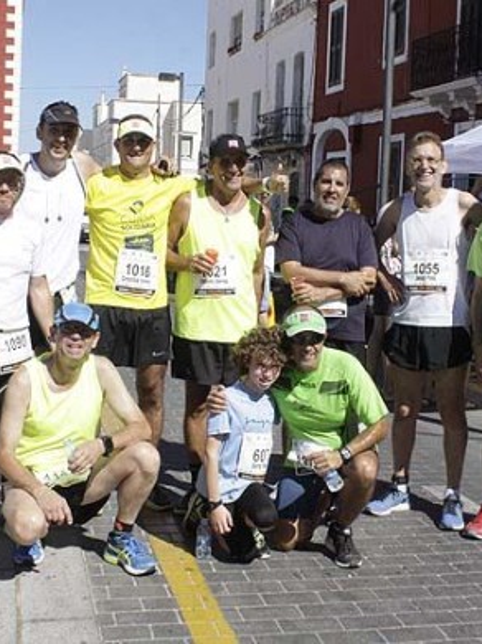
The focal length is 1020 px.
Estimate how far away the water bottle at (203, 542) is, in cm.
476.6
